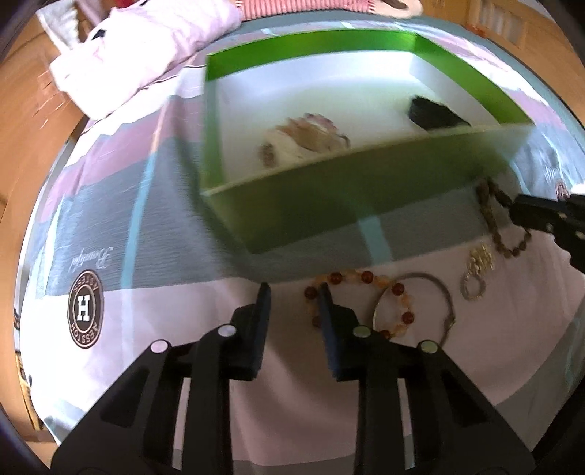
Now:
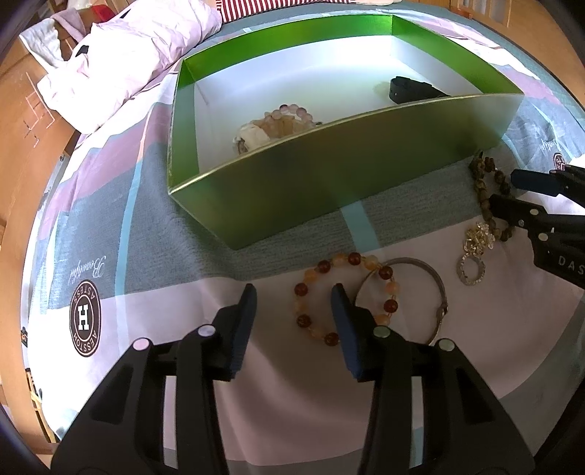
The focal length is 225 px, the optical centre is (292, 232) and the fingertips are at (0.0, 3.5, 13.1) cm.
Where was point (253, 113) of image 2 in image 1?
[276, 117]
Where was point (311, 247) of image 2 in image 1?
[328, 256]
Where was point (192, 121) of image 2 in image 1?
[215, 120]
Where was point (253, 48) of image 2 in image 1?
[276, 51]
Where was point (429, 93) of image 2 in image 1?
[447, 119]
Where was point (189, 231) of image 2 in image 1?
[207, 231]
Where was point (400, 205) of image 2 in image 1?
[413, 223]
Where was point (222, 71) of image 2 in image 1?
[245, 71]
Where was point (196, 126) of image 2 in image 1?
[221, 125]
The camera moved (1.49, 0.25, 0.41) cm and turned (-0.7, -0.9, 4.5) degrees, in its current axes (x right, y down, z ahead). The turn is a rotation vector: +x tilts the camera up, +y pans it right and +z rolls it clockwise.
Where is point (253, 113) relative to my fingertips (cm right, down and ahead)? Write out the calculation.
In image 1: (276, 117)
Lens distortion: too large to triangulate
Depth ≈ 20.0 cm
Right of the camera ≈ -3.8 cm
Down from the camera ≈ -11.9 cm
From the fingertips = (right, down, depth) - fingertips = (-3.8, -11.9, 20.0) - (0.0, 3.5, 13.1) = (-3.8, -15.4, 6.9) cm
Between the fingers? no
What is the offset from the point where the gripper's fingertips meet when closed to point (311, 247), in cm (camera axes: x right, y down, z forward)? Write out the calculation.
In image 1: (328, 256)
Lens distortion: small
Without the rotation = (328, 256) rotated by (0.7, 0.9, -4.5) degrees = (333, 250)
Parallax in x = 333 - 311 = 22 px
Pixels from centre = 333 - 292 = 41 px
Depth = (focal length × move right - pixels from centre × move ahead) / parallax = (225 × 1.49 - 41 × 0.41) / 22 = (335.25 - 16.81) / 22 = 318.44 / 22 = 14.5 cm
Right of the camera = (x - centre x) × depth / focal length = (311 - 292) × 14.5 / 225 = 1.2 cm
Down from the camera = (y - centre y) × depth / focal length = (247 - 232) × 14.5 / 225 = 1.0 cm
From the fingertips = (right, down, depth) - fingertips = (1.2, 1.0, 14.5) - (0.0, 3.5, 13.1) = (1.2, -2.5, 1.4) cm
Between the fingers? no
